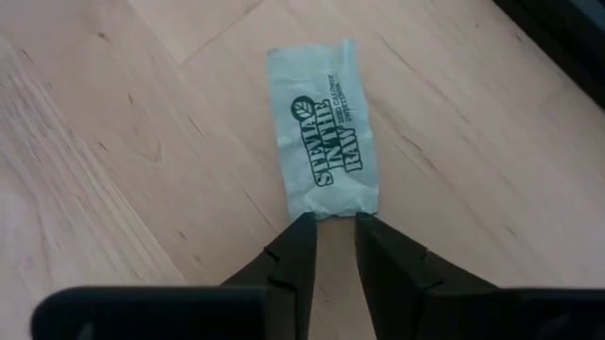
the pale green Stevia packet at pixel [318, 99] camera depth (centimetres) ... 11
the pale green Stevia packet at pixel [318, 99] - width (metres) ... 0.03
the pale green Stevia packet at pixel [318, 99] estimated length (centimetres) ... 6
